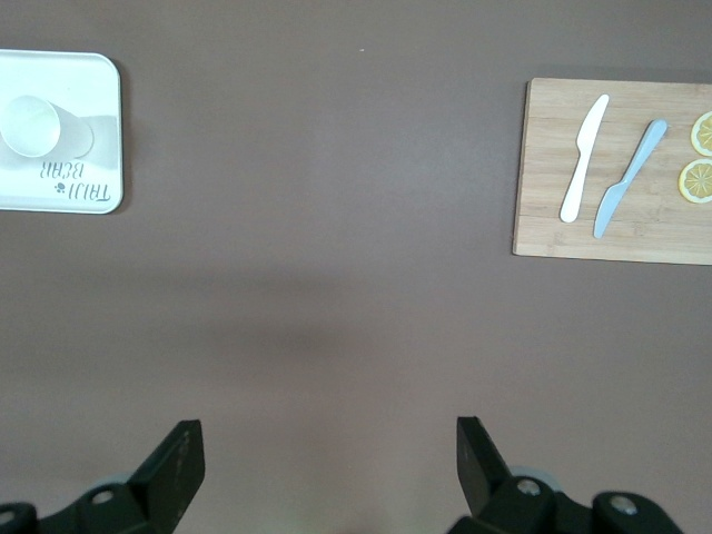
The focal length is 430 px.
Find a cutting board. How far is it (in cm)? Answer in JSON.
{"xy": [659, 227], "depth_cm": 58.8}
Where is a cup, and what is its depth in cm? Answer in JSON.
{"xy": [38, 128], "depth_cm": 58.1}
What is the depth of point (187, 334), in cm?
64.5
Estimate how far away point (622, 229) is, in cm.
59.1
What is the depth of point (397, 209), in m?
0.610
